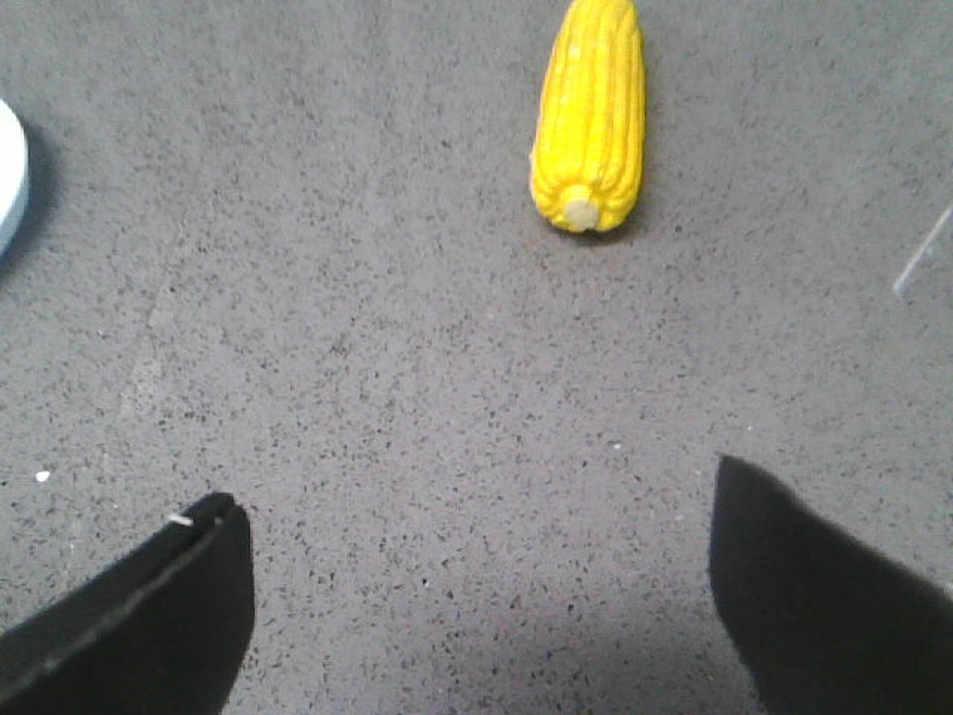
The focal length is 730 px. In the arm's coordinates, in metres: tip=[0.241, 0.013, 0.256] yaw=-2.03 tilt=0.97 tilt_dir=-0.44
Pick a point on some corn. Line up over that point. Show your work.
Corn: pixel (590, 130)
Going straight down, the gripper lands at: (503, 702)
Offset right in the picture: about 0.046 m
Offset up in the picture: about 0.219 m
Picture right, in the arm's axes = (cos(yaw), sin(yaw)) = (cos(-2.03), sin(-2.03)) = (-0.443, -0.896)
Picture up, in the arm's axes = (-sin(yaw), cos(yaw)) = (0.896, -0.443)
Move = offset right * picture right + offset up * picture up = 0.046 * (-0.443, -0.896) + 0.219 * (0.896, -0.443) = (0.176, -0.138) m
Target = tip + move = (0.241, 0.013) + (0.176, -0.138) = (0.417, -0.125) m
Distance to move = sqrt(0.176^2 + (-0.138)^2) = 0.224 m
Already lined up (within 0.02 m)? 0.224 >= 0.02, so no
